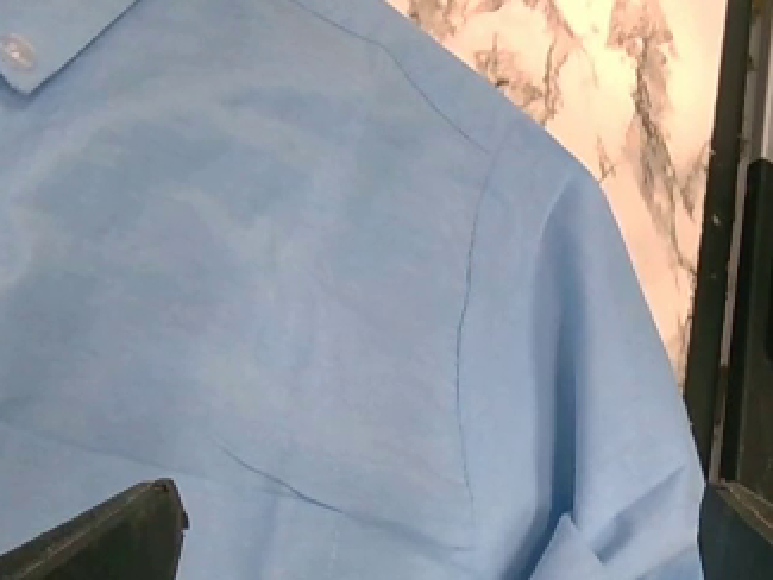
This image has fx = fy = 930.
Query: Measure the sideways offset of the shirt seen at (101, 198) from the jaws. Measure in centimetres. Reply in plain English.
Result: The lateral move that lines the hand up with the shirt seen at (101, 198) is 10.5 cm to the left.
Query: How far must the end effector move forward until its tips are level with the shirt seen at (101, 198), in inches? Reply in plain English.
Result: Looking down the gripper's axis, the fingertips are behind the shirt seen at (101, 198) by 5.5 in.
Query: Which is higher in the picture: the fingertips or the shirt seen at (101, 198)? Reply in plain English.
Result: The shirt seen at (101, 198) is higher in the picture.
